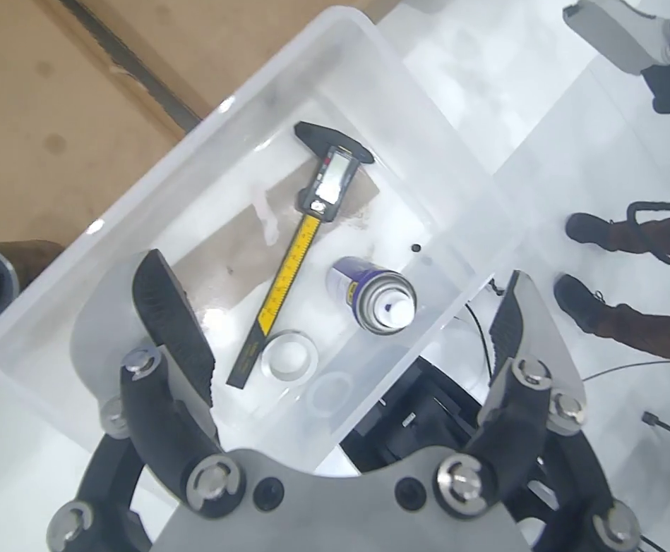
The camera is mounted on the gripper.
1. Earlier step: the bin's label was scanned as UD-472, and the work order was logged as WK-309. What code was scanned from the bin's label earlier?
UD-472
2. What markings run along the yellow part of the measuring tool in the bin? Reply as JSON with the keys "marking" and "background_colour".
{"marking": "ruler scale", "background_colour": "yellow"}
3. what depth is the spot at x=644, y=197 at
124.3 centimetres.
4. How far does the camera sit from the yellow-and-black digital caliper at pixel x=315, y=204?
27.9 centimetres.
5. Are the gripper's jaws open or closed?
Open, with a wide gap
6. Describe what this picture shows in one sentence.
A robot gripper is held over a translucent plastic bin containing a digital caliper, a spray can and a white ring-shaped object, with people's feet visible on the floor to the right.
